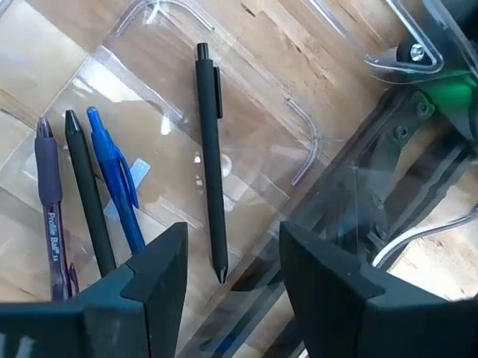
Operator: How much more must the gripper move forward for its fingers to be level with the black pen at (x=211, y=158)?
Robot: 9.2 cm
